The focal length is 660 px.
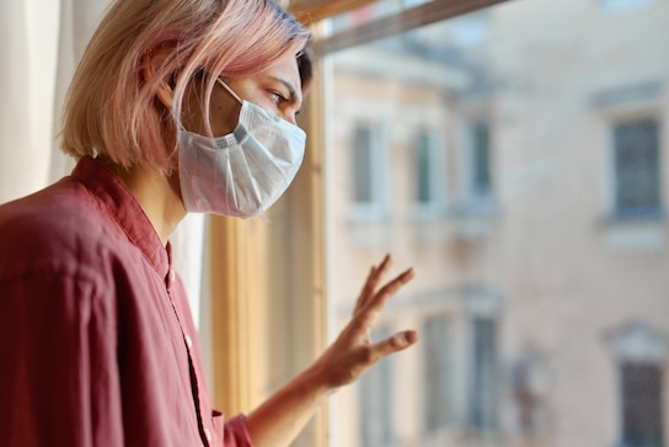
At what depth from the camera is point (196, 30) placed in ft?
2.16

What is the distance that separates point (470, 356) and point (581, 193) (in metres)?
1.11

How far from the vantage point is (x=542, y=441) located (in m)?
3.25

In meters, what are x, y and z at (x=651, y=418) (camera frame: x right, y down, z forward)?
(1.20, 0.74, 2.49)

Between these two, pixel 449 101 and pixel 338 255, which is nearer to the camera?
pixel 338 255

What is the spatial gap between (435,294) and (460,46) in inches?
53.3

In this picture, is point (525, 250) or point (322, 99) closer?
point (322, 99)

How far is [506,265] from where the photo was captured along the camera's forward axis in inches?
139

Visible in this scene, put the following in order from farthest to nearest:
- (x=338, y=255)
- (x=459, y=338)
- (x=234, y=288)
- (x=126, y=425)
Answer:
(x=459, y=338) > (x=338, y=255) > (x=234, y=288) > (x=126, y=425)

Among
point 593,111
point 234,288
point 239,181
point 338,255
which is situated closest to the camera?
point 239,181

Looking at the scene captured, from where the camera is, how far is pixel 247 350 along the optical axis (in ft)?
3.95

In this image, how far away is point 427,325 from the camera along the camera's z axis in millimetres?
3422

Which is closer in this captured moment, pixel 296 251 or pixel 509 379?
pixel 296 251

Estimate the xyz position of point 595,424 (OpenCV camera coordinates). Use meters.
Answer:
(1.20, 0.92, 3.02)

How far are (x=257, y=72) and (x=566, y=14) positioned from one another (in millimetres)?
2701

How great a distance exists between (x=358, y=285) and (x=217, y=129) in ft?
3.86

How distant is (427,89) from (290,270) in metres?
2.60

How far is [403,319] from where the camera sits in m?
3.14

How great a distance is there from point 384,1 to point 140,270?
697 mm

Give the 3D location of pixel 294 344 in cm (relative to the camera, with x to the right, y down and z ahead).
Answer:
(-8, 23, 126)

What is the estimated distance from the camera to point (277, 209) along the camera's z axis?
1.27 m

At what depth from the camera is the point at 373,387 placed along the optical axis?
324 cm

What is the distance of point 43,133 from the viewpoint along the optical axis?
3.27 ft
